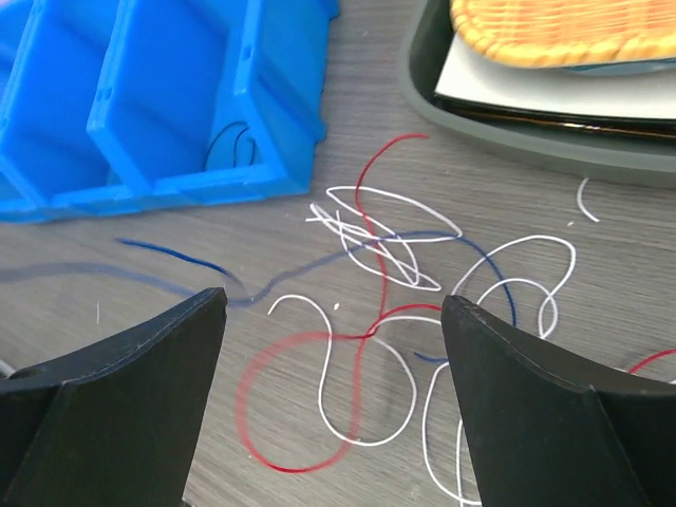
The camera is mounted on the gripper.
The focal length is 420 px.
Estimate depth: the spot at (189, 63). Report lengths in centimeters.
41.1 centimeters

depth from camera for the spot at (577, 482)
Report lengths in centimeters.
6.9 centimeters

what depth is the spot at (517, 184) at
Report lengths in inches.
11.3 inches

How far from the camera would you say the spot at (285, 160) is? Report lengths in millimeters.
305 millimeters

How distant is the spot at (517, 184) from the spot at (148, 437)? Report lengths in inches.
10.7 inches

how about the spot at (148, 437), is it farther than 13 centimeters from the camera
No

